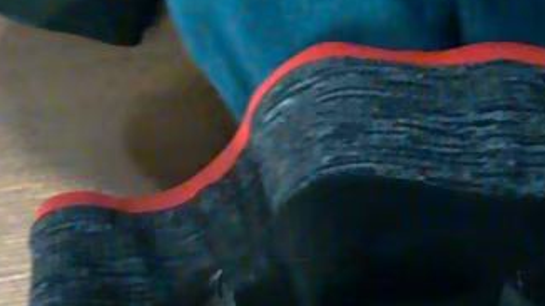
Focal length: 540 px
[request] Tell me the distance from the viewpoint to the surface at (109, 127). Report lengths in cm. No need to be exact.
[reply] Approximately 21 cm
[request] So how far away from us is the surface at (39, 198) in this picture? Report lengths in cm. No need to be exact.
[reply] Approximately 22 cm
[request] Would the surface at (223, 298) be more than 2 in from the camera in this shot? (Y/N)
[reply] Y
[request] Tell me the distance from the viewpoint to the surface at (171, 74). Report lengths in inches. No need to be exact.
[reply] Approximately 8 in
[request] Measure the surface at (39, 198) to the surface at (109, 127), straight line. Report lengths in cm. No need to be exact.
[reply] Approximately 4 cm
